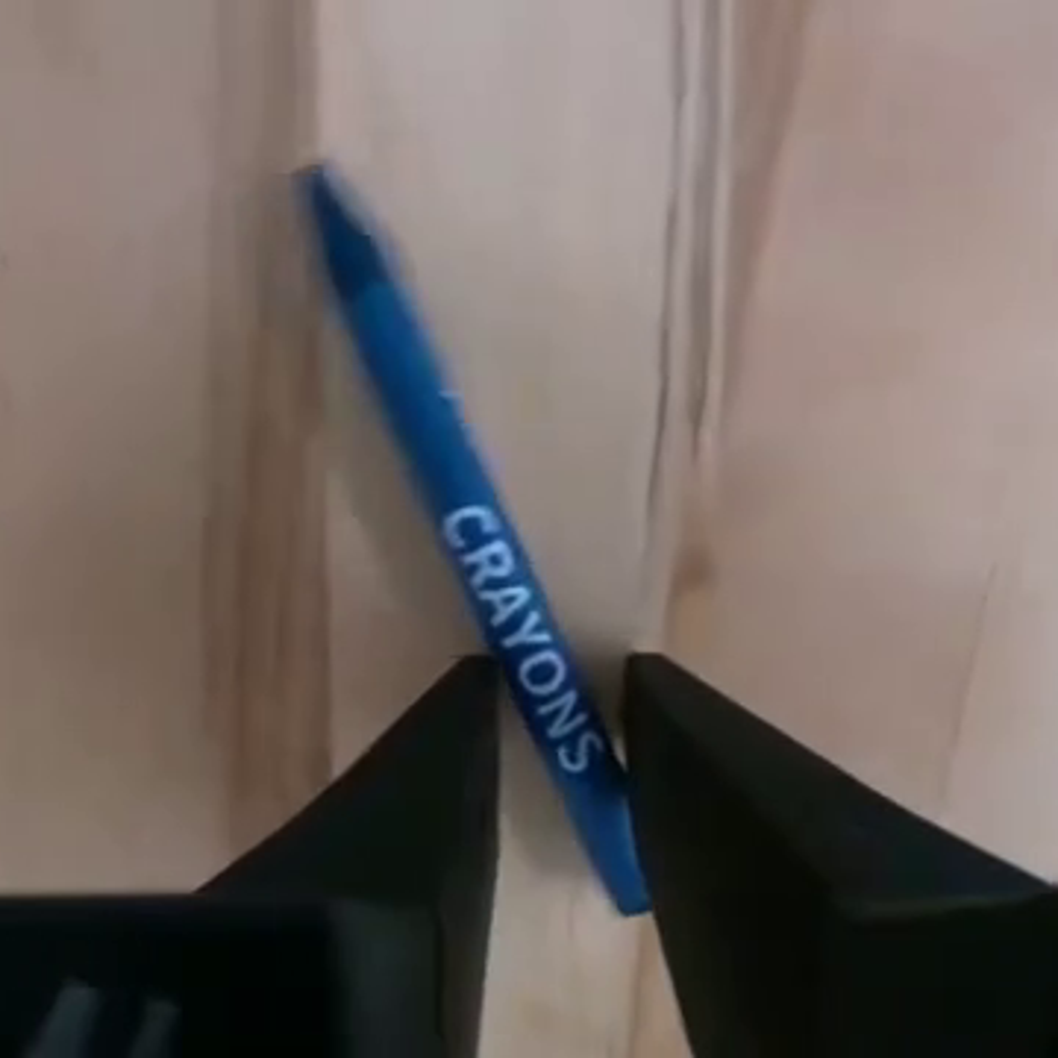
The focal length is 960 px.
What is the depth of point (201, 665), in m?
0.105
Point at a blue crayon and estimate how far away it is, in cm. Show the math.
Position in the image: (462, 530)
Opposite edges: (311, 166), (647, 911)
Size in pixels = sqrt((647 - 311)**2 + (911 - 166)**2) = 817 px
Physical size ~ 8.7 cm
Depth = focal length * physical size / size in pixels = 960 * 8.7 / 817 = 10.2 cm
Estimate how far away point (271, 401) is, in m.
0.100
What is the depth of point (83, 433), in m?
0.100
